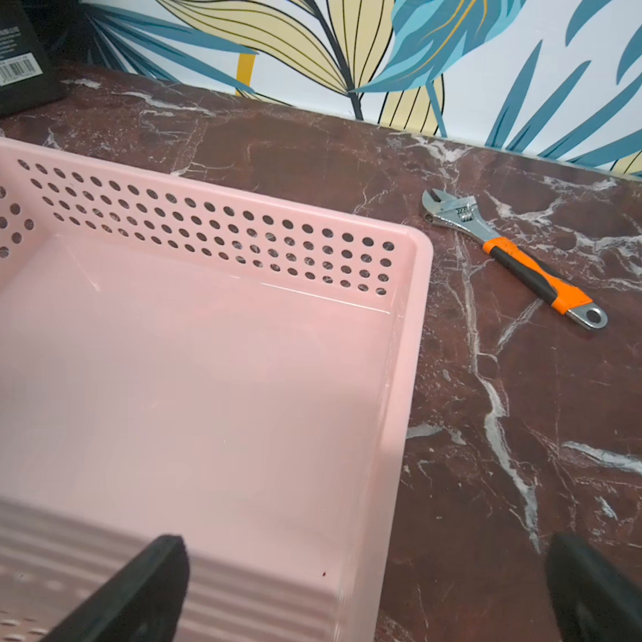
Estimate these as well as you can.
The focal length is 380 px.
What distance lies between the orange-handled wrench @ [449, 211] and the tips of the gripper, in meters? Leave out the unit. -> 0.337
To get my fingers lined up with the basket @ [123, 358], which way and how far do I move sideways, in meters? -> 0.183 to the left
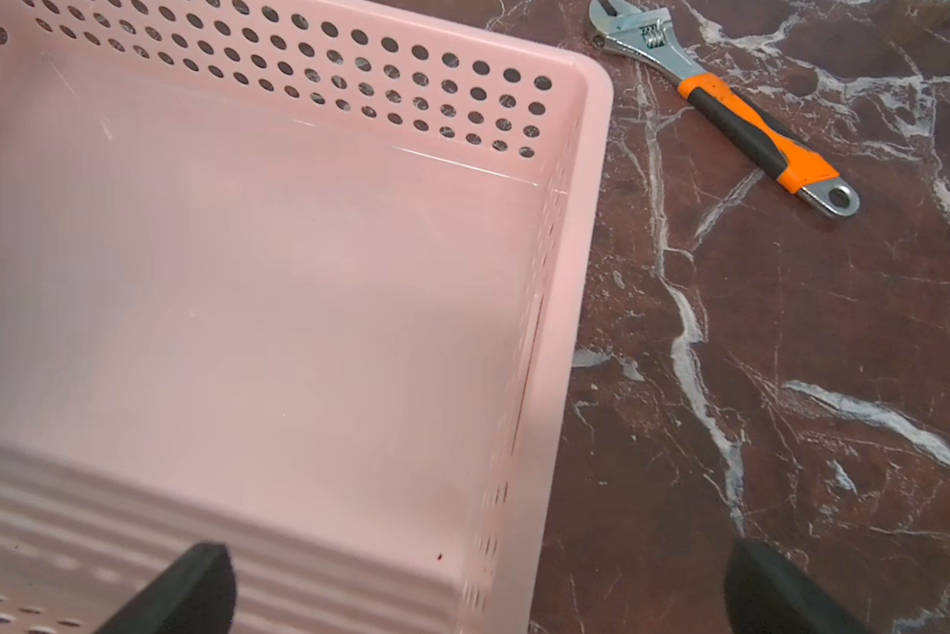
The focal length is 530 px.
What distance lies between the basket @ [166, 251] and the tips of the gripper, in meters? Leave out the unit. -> 0.242
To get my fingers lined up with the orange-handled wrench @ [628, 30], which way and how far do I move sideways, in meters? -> 0.095 to the right
